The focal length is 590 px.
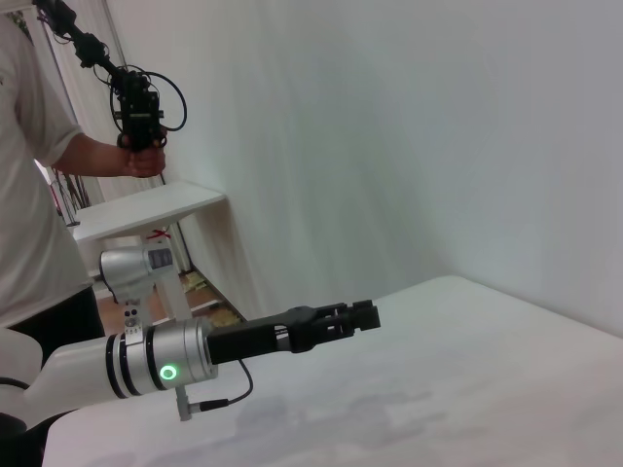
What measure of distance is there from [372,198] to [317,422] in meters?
0.540

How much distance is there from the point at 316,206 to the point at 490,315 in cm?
63.1

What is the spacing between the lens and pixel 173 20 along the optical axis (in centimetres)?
191.4

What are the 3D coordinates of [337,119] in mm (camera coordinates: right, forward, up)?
(35, 1087, 214)

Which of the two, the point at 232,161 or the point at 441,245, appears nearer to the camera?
the point at 441,245

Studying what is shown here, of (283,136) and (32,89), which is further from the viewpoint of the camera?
(283,136)

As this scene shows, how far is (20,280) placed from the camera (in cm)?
101.3

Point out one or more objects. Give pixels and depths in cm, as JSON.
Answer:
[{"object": "person", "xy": [39, 195], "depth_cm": 105.5}]

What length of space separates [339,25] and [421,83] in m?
0.231

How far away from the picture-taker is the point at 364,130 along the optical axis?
39.80 inches

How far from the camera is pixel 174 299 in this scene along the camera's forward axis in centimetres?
199.1

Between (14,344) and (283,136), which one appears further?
(283,136)

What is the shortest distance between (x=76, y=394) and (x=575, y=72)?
0.553 m

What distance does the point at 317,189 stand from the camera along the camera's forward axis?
127.6 centimetres

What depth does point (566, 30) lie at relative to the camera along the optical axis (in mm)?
593

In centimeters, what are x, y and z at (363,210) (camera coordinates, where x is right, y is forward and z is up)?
(8.6, 110.9, 4.6)

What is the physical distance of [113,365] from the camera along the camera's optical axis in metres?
0.477

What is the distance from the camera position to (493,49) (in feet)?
2.255
